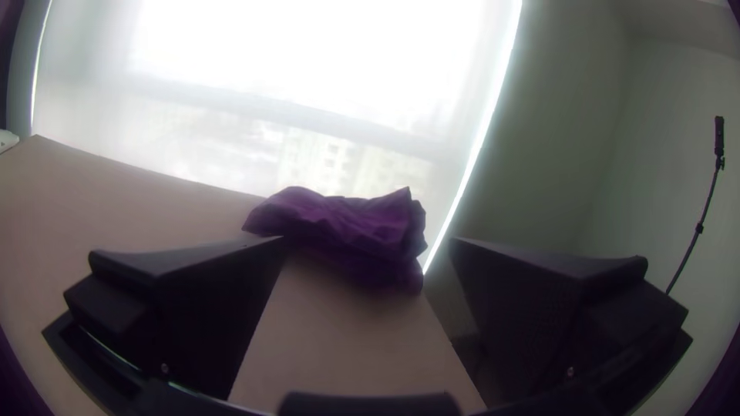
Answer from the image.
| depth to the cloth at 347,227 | 0.384 m |
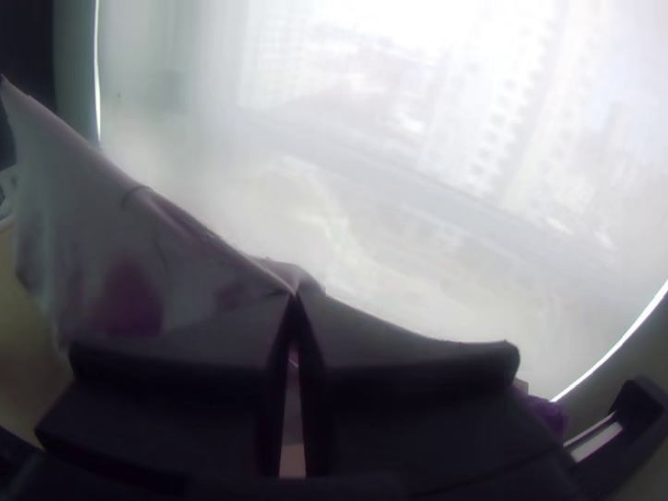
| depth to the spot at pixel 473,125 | 0.552 m |
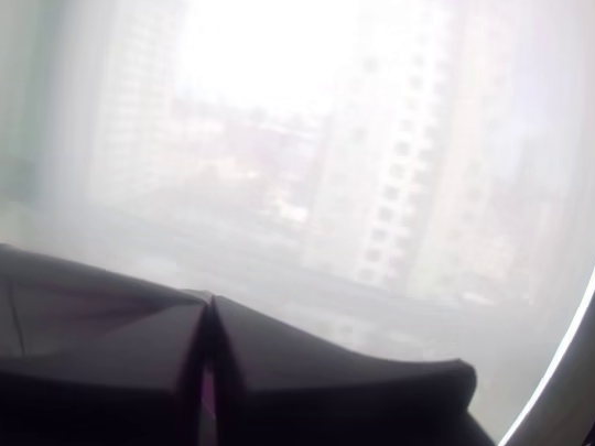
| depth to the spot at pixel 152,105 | 0.740 m |
